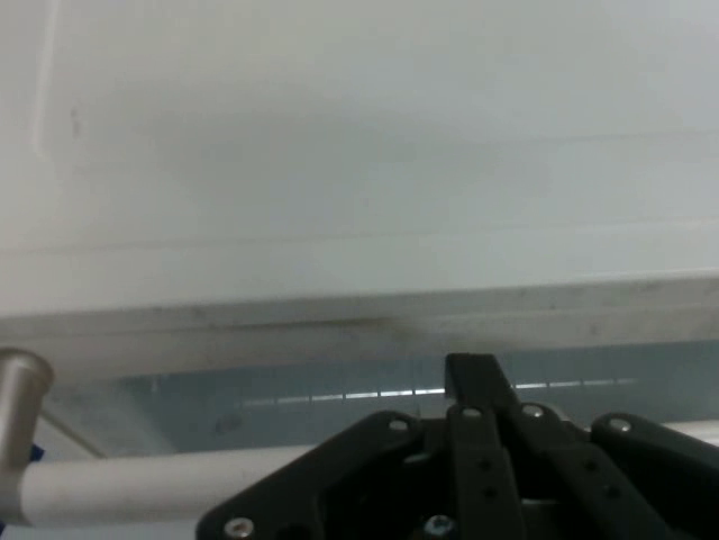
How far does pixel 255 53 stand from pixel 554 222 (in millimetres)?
124

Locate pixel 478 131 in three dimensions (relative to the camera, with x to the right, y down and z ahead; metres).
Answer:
(0.040, -0.047, 0.233)

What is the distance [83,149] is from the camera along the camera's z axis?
23.0 centimetres

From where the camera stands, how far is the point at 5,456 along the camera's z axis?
0.193 m

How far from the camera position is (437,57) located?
249mm

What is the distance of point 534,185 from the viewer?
8.76 inches

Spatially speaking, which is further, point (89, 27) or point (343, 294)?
point (89, 27)

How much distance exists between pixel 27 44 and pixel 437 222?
0.167 meters

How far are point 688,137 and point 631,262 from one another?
0.055m

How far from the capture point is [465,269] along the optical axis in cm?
20.7

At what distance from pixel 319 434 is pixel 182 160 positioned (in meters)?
0.305

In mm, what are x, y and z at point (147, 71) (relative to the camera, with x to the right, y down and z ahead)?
(-77, -72, 248)

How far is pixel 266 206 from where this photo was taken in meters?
0.218

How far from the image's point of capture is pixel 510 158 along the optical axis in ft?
0.747

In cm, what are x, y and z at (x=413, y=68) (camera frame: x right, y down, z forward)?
(1.9, -7.3, 24.7)

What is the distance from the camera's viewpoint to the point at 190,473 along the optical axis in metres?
0.193

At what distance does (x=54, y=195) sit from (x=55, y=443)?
0.117 m

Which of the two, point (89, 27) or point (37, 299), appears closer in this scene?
point (37, 299)

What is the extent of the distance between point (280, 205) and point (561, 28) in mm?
127

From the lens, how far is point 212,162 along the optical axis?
0.227 m
